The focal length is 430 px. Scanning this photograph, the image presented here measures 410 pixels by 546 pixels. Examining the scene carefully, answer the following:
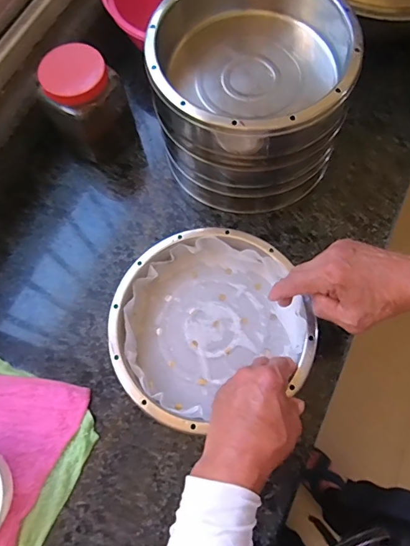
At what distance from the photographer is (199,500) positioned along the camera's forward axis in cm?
34.5

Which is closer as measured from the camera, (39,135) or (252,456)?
(252,456)

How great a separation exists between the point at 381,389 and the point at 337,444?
19.4cm

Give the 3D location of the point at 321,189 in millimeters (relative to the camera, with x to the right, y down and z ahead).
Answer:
(167, -118, 606)

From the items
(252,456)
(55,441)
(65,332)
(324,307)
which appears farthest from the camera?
(65,332)

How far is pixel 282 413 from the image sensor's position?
38.9 cm

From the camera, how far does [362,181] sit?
60.4 cm

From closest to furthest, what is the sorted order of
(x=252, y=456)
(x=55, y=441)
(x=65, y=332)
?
(x=252, y=456) < (x=55, y=441) < (x=65, y=332)

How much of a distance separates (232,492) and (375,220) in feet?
1.32

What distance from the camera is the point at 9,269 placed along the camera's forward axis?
0.60 metres

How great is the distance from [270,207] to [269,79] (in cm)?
17.1

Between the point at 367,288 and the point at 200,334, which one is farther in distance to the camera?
the point at 200,334

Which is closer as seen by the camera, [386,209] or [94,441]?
[94,441]

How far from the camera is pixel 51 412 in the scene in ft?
1.72

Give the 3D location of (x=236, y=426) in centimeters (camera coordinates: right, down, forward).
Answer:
(2.8, 13.5, 38.4)

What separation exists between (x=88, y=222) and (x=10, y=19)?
0.28m

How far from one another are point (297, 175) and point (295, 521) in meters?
0.96

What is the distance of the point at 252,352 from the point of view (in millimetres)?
525

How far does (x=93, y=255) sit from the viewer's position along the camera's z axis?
0.59m

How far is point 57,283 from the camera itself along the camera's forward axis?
22.80 inches

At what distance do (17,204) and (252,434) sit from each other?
0.45 m

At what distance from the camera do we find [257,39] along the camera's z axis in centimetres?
52.7

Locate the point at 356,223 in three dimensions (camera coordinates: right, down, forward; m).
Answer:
(0.208, -0.068, 0.583)
